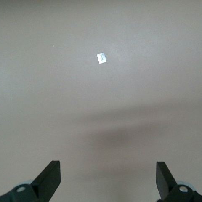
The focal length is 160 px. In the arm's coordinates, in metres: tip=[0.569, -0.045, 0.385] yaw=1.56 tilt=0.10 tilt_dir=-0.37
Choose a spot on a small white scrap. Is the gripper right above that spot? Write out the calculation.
Small white scrap: pixel (102, 58)
Spot straight below the gripper: (120, 100)
Gap right in the image ≈ -0.056 m
Gap up in the image ≈ 0.139 m
Image right, in the arm's axes = (cos(yaw), sin(yaw)) = (cos(1.56), sin(1.56)) = (0.011, 1.000)
Image up, in the arm's axes = (-sin(yaw), cos(yaw)) = (-1.000, 0.011)
Move = gap right × image right + gap up × image up = -0.056 × (0.011, 1.000) + 0.139 × (-1.000, 0.011) = (-0.140, -0.054) m
Target = tip + move = (0.569, -0.045) + (-0.140, -0.054) = (0.429, -0.099) m
Length of the move = √((-0.140)² + (-0.054)²) = 0.150 m
Lined up (within 0.02 m)? 0.150 ≥ 0.02, so no
